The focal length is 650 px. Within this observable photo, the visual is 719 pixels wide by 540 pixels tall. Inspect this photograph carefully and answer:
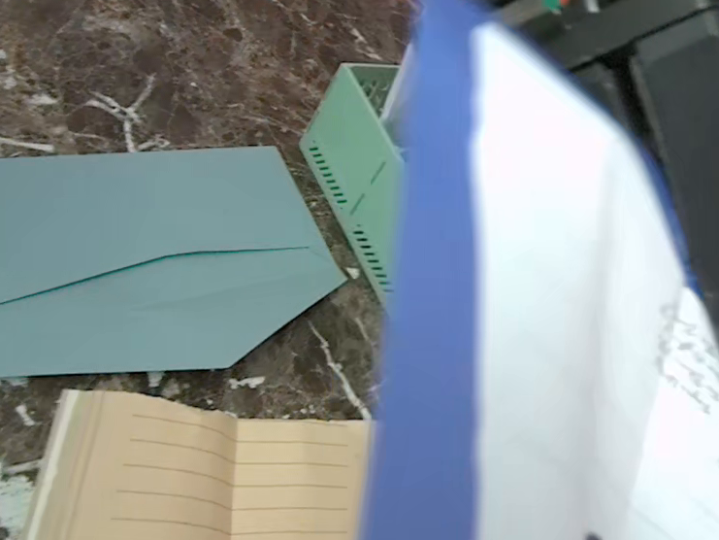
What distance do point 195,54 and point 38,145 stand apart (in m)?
0.150

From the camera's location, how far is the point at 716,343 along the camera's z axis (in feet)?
0.376

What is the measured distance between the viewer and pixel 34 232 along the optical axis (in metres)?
0.449

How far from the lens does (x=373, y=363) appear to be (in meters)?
0.490

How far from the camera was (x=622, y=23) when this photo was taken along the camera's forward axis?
5.26 inches

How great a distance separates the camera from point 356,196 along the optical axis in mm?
522

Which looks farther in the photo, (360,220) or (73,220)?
(360,220)

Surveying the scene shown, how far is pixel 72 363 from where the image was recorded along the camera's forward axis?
0.415 meters

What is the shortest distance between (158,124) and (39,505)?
0.260 metres

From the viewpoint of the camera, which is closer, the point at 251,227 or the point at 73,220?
the point at 73,220

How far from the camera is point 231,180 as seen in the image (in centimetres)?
52.5

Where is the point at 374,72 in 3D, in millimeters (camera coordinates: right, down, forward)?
(15, -146, 524)

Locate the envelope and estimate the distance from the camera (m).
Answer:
[119, 289], 0.449 m

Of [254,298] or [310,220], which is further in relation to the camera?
[310,220]

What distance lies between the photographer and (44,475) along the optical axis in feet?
1.209

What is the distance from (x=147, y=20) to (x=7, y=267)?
0.241 meters

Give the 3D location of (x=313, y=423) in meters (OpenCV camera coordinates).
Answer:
(-0.021, 0.088, 0.445)

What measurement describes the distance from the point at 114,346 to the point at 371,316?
164mm
